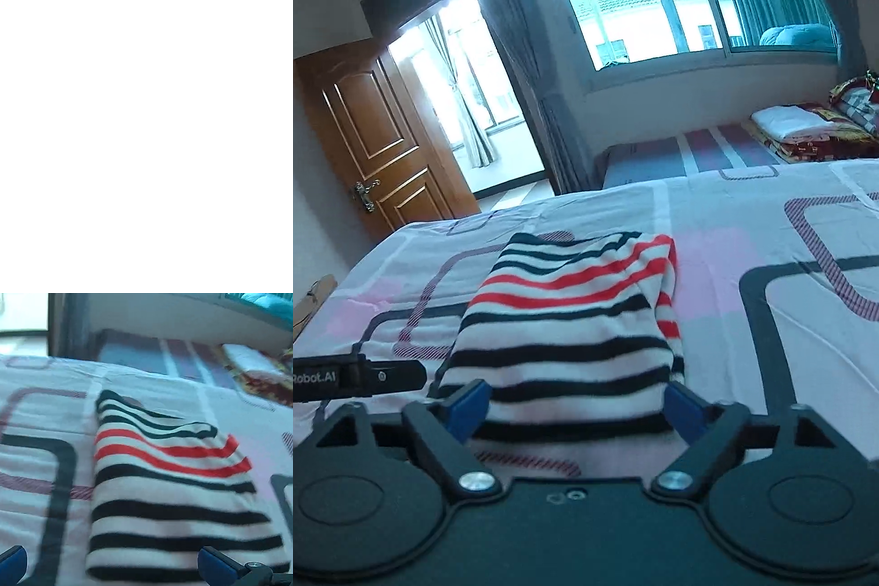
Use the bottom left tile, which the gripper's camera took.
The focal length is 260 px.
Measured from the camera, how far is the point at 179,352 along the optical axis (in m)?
1.69

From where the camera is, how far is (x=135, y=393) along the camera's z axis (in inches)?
19.32

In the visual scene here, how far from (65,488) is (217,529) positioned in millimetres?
175

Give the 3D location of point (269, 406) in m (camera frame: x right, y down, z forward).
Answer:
(0.318, -0.096, 0.621)

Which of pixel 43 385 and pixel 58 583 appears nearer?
pixel 58 583

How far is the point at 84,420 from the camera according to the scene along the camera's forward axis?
389mm

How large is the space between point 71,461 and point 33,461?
4.9cm

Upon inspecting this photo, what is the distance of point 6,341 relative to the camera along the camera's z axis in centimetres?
277.1

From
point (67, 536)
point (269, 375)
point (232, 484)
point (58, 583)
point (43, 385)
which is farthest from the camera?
point (269, 375)

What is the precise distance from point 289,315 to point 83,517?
104.01 inches

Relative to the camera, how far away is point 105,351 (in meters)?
1.42

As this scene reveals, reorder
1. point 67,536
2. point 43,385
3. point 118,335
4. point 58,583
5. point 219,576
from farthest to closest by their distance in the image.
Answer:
1. point 118,335
2. point 43,385
3. point 67,536
4. point 58,583
5. point 219,576

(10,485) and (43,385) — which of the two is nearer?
(10,485)

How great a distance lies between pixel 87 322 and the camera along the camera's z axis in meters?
1.67

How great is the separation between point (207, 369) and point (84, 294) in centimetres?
93.9

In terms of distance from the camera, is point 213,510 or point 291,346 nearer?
point 213,510

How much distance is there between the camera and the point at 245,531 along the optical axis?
0.26 metres

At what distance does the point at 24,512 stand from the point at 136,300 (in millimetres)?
1804

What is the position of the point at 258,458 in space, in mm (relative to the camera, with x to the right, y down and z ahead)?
(203, 27, 445)

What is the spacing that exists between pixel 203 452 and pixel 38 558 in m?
0.24

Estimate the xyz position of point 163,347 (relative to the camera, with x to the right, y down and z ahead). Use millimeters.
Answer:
(123, -632, 1708)

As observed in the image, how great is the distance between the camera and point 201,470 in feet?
1.05

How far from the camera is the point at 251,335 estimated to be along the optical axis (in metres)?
1.90
